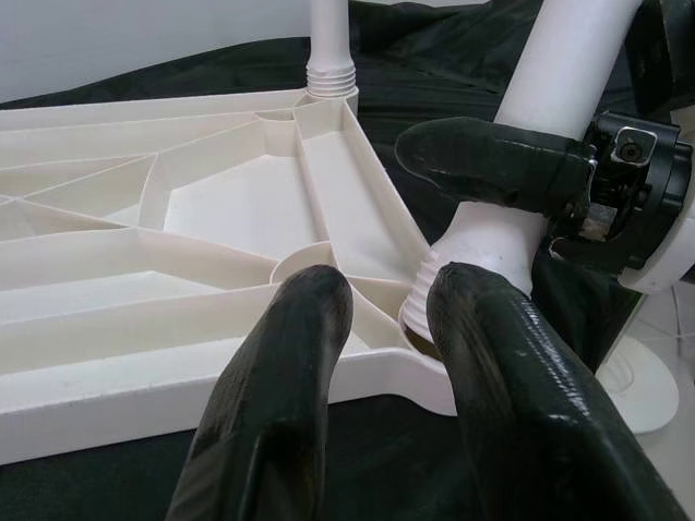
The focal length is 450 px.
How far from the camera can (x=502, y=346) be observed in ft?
0.215

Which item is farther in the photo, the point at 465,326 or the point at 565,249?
the point at 565,249

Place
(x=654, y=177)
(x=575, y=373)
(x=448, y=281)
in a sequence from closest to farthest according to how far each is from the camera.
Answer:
(x=575, y=373) → (x=448, y=281) → (x=654, y=177)

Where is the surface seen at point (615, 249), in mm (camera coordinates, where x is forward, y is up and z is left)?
(150, 4, -93)

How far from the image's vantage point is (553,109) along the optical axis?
150 mm

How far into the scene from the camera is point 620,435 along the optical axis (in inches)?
2.22

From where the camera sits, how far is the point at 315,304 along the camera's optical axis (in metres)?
0.076

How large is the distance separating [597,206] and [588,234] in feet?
0.035

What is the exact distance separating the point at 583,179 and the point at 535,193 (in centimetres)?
1.5

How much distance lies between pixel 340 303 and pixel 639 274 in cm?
12.0

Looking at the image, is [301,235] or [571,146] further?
[301,235]

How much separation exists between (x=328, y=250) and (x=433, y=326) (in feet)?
0.356

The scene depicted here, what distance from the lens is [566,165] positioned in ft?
0.459

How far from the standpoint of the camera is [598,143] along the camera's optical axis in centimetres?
14.6

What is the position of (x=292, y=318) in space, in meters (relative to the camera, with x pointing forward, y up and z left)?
(0.071, -0.009, 0.009)

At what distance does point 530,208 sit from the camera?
0.494ft

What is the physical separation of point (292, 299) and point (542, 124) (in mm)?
118

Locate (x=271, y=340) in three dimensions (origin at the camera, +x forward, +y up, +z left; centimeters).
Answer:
(6.6, -1.2, 1.1)

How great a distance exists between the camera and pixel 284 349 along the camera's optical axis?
0.066m

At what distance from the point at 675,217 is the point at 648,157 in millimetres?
21

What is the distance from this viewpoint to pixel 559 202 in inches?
5.76

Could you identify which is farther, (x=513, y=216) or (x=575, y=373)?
(x=513, y=216)

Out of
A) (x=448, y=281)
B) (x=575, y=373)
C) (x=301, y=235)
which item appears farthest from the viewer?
(x=301, y=235)
